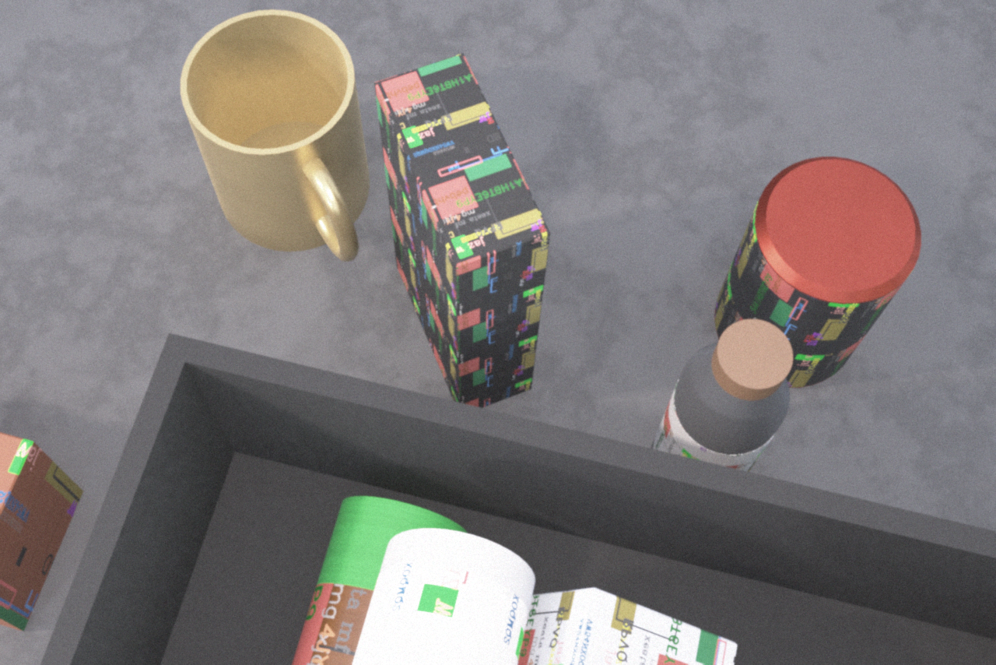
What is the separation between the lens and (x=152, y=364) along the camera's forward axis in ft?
2.08

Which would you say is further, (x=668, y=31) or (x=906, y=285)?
(x=668, y=31)

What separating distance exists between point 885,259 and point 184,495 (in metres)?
0.32

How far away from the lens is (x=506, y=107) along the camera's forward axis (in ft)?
2.30

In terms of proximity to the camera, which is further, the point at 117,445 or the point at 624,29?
the point at 624,29

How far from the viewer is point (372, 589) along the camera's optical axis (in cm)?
52.8

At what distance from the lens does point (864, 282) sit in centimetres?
53.8

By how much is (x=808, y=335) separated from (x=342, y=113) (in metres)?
0.24

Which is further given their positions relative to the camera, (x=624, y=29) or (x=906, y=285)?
(x=624, y=29)

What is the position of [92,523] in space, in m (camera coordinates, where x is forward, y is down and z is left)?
(0.601, 0.092, 0.196)

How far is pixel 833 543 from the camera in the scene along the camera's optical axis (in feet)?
1.68

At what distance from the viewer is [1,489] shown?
0.53 metres

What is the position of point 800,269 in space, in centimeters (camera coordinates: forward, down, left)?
(54.0, -2.7, -13.1)

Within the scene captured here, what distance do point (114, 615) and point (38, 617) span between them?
0.11 meters

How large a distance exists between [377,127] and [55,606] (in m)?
0.30

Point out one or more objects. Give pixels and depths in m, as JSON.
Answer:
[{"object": "mug", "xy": [276, 106], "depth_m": 0.674}, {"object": "can", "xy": [822, 261], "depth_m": 0.542}]

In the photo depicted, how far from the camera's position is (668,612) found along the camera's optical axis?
1.924 ft

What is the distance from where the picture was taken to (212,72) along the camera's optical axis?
0.62 m
